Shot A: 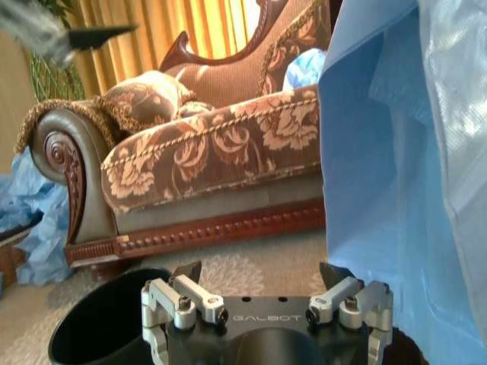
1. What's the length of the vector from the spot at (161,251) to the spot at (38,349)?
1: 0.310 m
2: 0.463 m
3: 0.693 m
2: 0.463 m
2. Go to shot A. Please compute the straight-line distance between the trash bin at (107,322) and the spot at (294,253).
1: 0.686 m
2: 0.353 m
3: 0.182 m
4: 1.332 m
1: 0.686 m
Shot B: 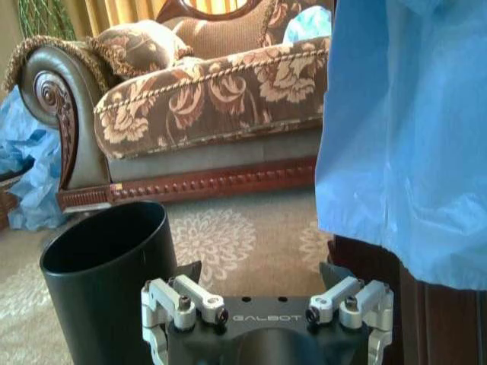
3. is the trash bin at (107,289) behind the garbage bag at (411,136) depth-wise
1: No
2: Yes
2: Yes
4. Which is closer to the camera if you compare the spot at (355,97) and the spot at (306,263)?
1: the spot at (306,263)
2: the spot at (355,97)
2: the spot at (355,97)
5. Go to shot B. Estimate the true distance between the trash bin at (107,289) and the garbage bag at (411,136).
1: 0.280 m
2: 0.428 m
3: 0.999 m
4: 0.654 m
2: 0.428 m
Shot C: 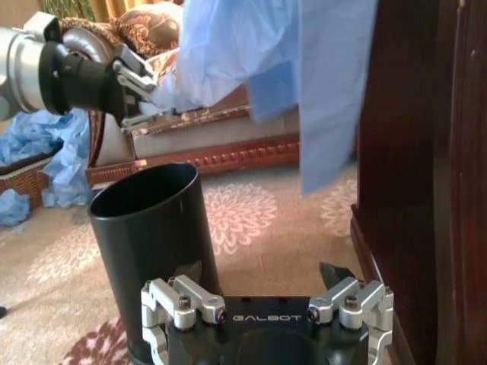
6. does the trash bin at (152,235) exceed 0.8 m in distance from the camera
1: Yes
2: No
2: No
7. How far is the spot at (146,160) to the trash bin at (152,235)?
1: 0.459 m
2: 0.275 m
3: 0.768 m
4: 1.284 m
3: 0.768 m
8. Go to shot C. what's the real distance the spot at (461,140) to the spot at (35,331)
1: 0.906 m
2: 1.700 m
1: 0.906 m
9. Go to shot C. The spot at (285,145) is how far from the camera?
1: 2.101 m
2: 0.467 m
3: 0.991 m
3: 0.991 m
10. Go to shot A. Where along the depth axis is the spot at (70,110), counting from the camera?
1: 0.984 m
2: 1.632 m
1: 0.984 m
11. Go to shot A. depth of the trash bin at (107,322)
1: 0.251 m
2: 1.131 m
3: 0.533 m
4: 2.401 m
3: 0.533 m
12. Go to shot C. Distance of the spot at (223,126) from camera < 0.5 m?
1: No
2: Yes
1: No
